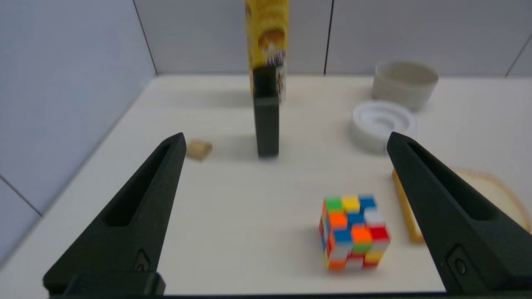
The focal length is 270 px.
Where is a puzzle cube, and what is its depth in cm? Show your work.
Pixel: (353, 231)
Opposite edges: (351, 195), (357, 269)
Size in the image = sqrt((357 - 351)**2 + (269 - 195)**2) = 74 px
Physical size ~ 7.9 cm
Depth = focal length * physical size / size in the image = 270 * 7.9 / 74 = 28.8 cm
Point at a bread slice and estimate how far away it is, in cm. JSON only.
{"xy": [488, 185], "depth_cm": 34.6}
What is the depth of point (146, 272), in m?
0.061
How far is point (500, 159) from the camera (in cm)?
40.7
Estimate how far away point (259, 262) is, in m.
0.302
